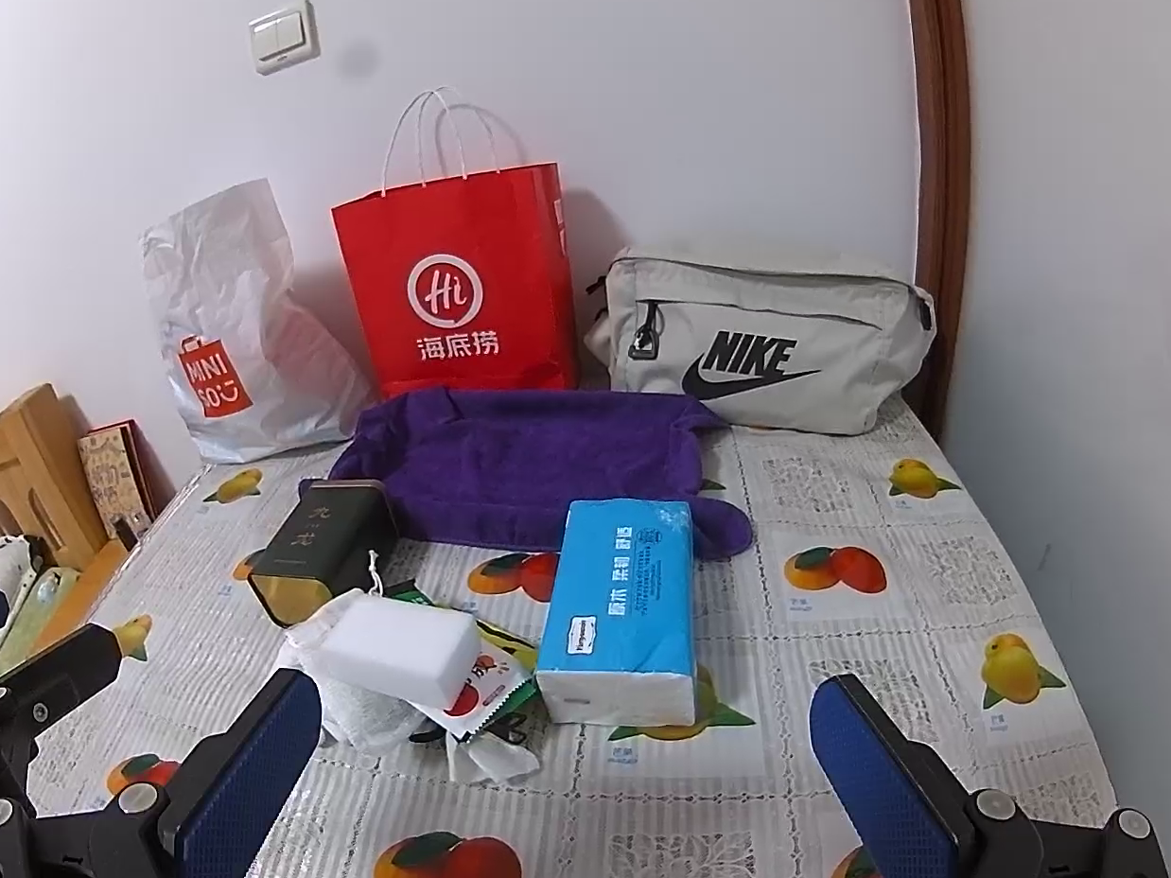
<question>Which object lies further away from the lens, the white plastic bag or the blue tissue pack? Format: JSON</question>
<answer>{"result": "white plastic bag"}</answer>
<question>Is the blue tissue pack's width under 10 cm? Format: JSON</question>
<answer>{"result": true}</answer>
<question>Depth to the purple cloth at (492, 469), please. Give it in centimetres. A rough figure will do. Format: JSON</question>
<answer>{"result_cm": 57}</answer>
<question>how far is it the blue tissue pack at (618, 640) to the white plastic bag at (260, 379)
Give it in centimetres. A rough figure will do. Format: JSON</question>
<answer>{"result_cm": 49}</answer>
